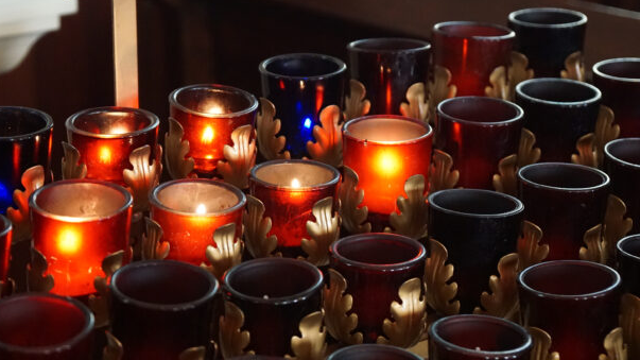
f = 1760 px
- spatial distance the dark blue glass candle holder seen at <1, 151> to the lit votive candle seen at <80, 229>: 11.4 centimetres
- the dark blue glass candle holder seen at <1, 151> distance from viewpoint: 109.1 centimetres
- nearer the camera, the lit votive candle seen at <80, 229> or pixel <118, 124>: the lit votive candle seen at <80, 229>
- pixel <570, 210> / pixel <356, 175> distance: 13.7 centimetres
